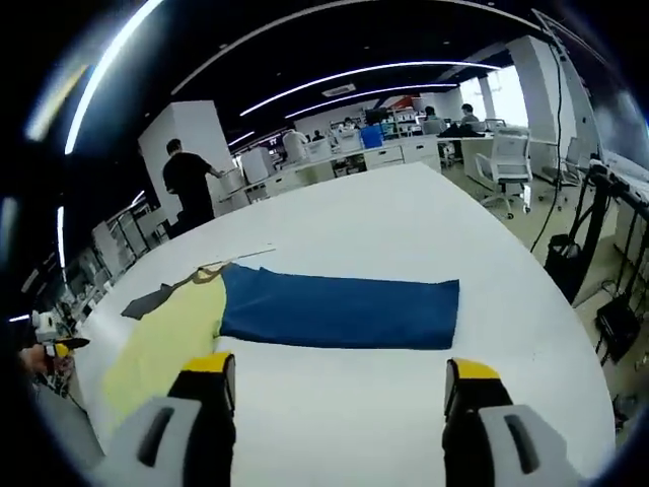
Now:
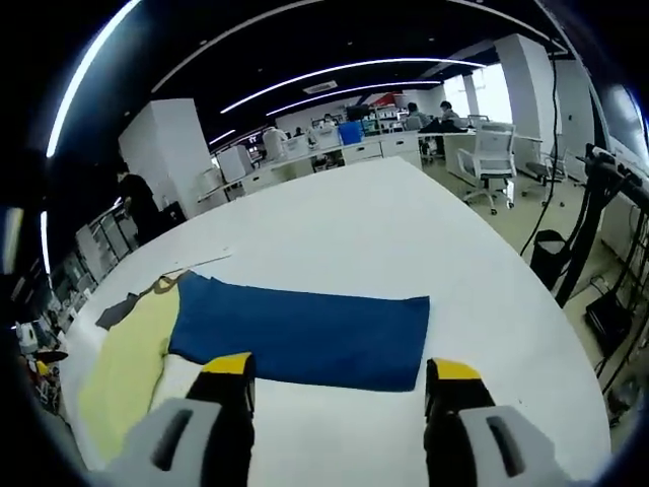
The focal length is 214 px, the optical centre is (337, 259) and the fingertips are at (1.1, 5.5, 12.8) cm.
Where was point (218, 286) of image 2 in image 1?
[267, 275]
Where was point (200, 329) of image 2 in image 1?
[252, 312]
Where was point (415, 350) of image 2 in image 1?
[449, 321]
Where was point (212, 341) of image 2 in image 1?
[265, 322]
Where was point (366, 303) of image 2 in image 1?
[404, 286]
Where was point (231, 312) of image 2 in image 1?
[282, 297]
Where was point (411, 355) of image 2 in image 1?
[446, 324]
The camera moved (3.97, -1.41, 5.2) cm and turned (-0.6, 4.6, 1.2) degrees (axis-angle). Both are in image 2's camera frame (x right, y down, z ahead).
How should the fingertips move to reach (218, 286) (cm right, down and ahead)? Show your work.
In image 1: (267, 275)
Lens distortion: too large to triangulate
Depth by eye ~ 29.5 cm
Right of the camera ~ -18.5 cm
Down from the camera ~ 4.2 cm
From the fingertips = (right, down, depth) - fingertips = (-18.5, 4.2, 29.5) - (1.1, 5.5, 12.8) = (-19.6, -1.3, 16.7) cm
If I closed now, would that point be between the fingertips? no
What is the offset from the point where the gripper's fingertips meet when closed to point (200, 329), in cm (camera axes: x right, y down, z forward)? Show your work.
In image 1: (252, 312)
Lens distortion: too large to triangulate
Depth by eye ~ 22.1 cm
Right of the camera ~ -17.4 cm
Down from the camera ~ 8.9 cm
From the fingertips = (right, down, depth) - fingertips = (-17.4, 8.9, 22.1) - (1.1, 5.5, 12.8) = (-18.5, 3.4, 9.3) cm
If I closed now, would that point be between the fingertips? no
